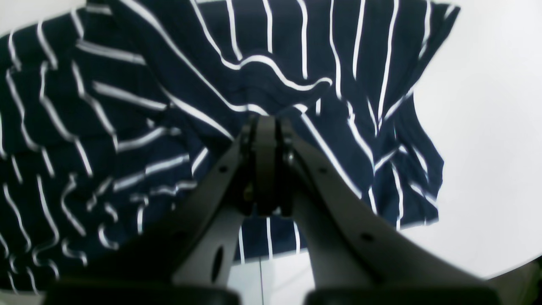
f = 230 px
1. distance from camera to the spot at x=519, y=23 (metres)?
0.216 m
2. Where along the depth axis is the t-shirt at x=127, y=127, counting from the camera (metres)?
0.185 m
3. What depth would a depth sensor at the camera report for the spot at x=521, y=103 (metres)?
0.239 m
